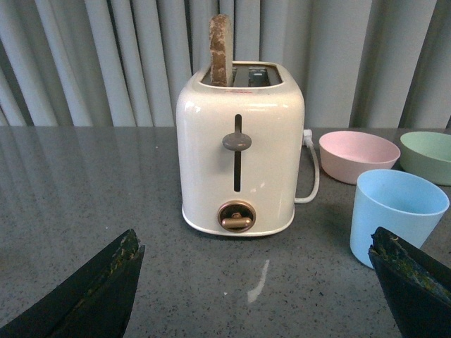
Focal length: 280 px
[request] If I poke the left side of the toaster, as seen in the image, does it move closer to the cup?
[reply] yes
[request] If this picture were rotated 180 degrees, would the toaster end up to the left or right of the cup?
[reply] right
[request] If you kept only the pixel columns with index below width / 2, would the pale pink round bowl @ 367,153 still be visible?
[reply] no
